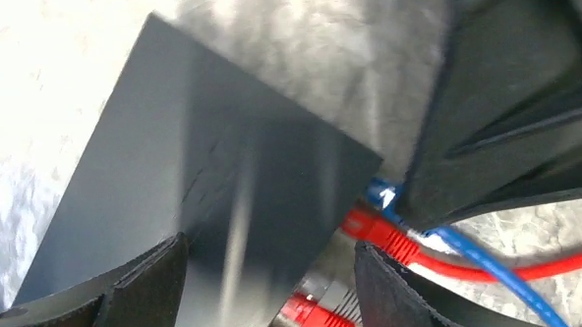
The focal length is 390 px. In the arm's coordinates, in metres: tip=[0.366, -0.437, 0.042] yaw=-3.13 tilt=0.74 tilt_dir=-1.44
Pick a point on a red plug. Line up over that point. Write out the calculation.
Red plug: pixel (319, 321)
Spot straight below the gripper: (270, 246)
Offset right in the image ≈ 0.019 m
Offset up in the image ≈ -0.041 m
Image right, in the arm's axes = (cos(yaw), sin(yaw)) = (cos(-3.13), sin(-3.13)) = (-1.000, -0.012)
Image up, in the arm's axes = (-sin(yaw), cos(yaw)) = (0.012, -1.000)
Move = offset right · image right + offset up · image up = 0.019 · (-1.000, -0.012) + (-0.041) · (0.012, -1.000) = (-0.019, 0.041) m
New position = tip + move = (0.366, -0.437) + (-0.019, 0.041) = (0.347, -0.396) m
Length of the move = √((-0.019)² + 0.041²) = 0.045 m
Lined up to begin with (within 0.02 m)? 0.045 ≥ 0.02, so no
